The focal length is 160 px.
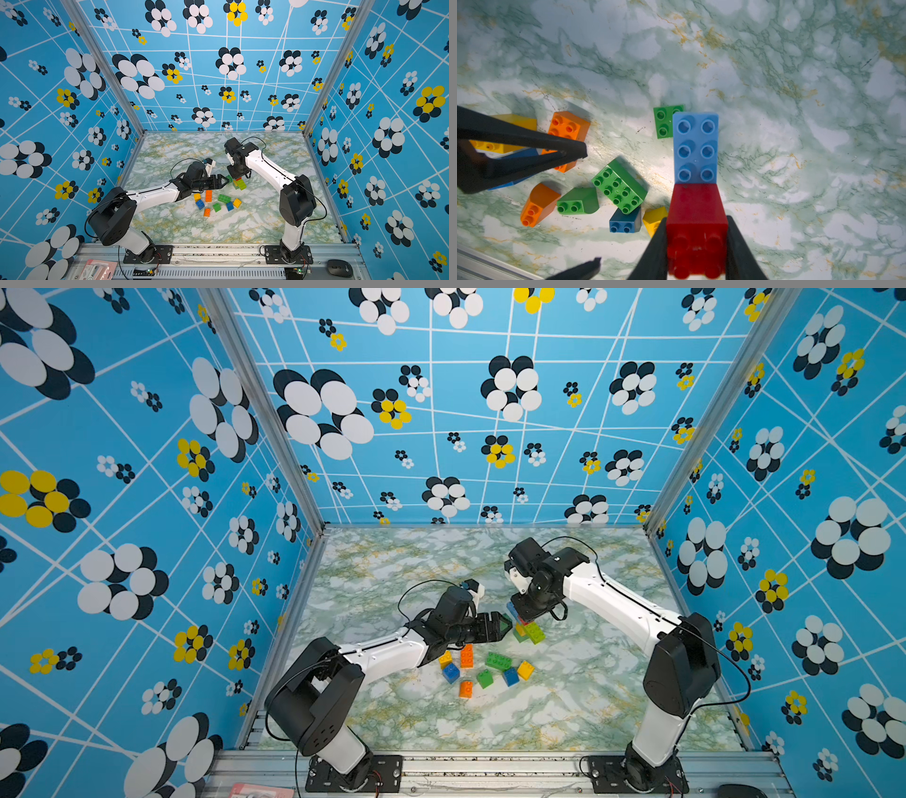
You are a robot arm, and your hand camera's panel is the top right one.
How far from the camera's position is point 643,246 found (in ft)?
0.79

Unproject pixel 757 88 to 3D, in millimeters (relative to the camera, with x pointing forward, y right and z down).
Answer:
(196, 83, -56)

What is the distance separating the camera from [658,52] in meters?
0.18

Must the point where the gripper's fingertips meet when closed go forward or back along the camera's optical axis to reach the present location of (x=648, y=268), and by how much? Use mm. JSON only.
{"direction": "back", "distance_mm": 37}

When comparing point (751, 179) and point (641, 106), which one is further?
point (751, 179)

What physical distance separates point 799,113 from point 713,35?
143 millimetres

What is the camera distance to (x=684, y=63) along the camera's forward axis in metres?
0.19

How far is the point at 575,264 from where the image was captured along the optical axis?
9.66 inches

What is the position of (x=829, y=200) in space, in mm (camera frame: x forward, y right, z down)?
(231, 204, 88)

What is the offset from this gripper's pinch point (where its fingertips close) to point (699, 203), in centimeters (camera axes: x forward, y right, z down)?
(-0.3, 0.5, -1.4)

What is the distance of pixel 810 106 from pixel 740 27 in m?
0.13

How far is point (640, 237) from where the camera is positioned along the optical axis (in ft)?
0.78

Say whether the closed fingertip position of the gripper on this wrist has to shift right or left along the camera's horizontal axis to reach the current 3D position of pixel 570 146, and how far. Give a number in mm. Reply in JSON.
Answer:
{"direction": "left", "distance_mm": 93}

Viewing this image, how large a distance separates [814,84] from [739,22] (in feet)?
0.39

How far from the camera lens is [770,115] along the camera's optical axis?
0.20 m

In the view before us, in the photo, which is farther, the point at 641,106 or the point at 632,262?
the point at 632,262

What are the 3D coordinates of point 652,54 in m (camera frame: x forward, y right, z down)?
(0.185, -0.044, -0.092)

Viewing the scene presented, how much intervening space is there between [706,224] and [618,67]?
18.7 cm

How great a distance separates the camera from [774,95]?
0.20 m

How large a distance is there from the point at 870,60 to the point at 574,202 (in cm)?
39.8

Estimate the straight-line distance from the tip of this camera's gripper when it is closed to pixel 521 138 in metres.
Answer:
0.12

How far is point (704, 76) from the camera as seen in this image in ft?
0.63

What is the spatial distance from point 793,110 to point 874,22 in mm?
127

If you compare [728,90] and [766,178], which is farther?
[766,178]

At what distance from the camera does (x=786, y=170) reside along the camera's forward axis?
22.0 centimetres
